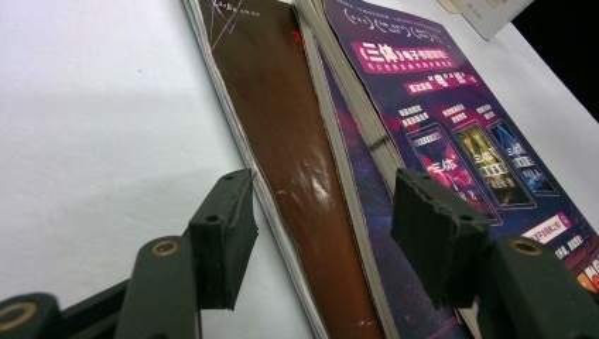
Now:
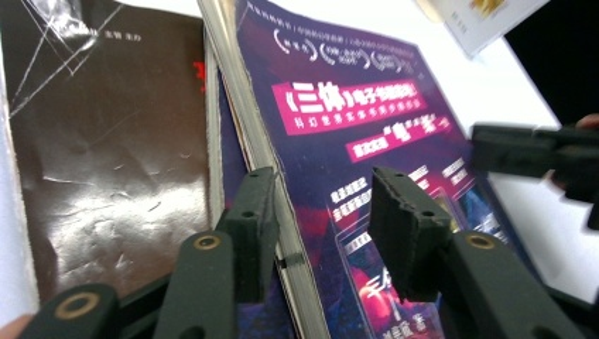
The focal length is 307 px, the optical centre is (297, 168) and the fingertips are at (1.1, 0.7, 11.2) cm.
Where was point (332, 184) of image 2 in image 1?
[398, 105]
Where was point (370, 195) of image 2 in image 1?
[425, 116]
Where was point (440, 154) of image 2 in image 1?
[472, 98]
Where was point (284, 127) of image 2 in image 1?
[362, 68]
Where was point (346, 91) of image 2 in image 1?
[397, 50]
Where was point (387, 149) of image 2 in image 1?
[433, 89]
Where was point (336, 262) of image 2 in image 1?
[409, 148]
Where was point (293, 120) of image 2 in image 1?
[367, 64]
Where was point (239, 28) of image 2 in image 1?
[325, 7]
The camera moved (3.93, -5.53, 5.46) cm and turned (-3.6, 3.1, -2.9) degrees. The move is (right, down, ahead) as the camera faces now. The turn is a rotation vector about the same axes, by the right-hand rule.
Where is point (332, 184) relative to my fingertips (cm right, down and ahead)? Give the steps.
Match in image 1: (398, 105)
Lens distortion: small
With the camera's turn undone = (398, 105) rotated by (3.6, -3.1, 2.9) degrees = (385, 91)
Shift in y = 91 − 184 = -93 px
Pixels from centre = 91 − 168 = -77 px
Depth = (focal length × move down − pixels from centre × move ahead) / shift = (307 × (-5.53) − (-77) × 5.46) / (-93) = (-1697.71 − (-420.42)) / (-93) = -1277.29 / (-93) = 13.7 cm
Right of the camera = (x − centre x) × depth / focal length = (332 − 297) × 13.7 / 307 = 1.6 cm
Down from the camera = (y − centre y) × depth / focal length = (184 − 168) × 13.7 / 307 = 0.7 cm
Offset = (right, down, depth) − fingertips = (1.6, 0.7, 13.7) − (1.1, 0.7, 11.2) = (0.5, 0.0, 2.5) cm
Between the fingers? no
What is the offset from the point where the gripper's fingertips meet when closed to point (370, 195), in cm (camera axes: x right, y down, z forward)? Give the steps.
Match in image 1: (425, 116)
Lens distortion: small
With the camera's turn undone = (425, 116) rotated by (3.6, -3.1, 2.9) degrees = (410, 103)
Shift in y = 103 − 195 = -92 px
Pixels from centre = 103 − 168 = -65 px
Depth = (focal length × move down − pixels from centre × move ahead) / shift = (307 × (-5.53) − (-65) × 5.46) / (-92) = (-1697.71 − (-354.9)) / (-92) = -1342.81 / (-92) = 14.6 cm
Right of the camera = (x − centre x) × depth / focal length = (370 − 297) × 14.6 / 307 = 3.5 cm
Down from the camera = (y − centre y) × depth / focal length = (195 − 168) × 14.6 / 307 = 1.3 cm
Offset = (right, down, depth) − fingertips = (3.5, 1.3, 14.6) − (1.1, 0.7, 11.2) = (2.4, 0.6, 3.4) cm
Between the fingers? no
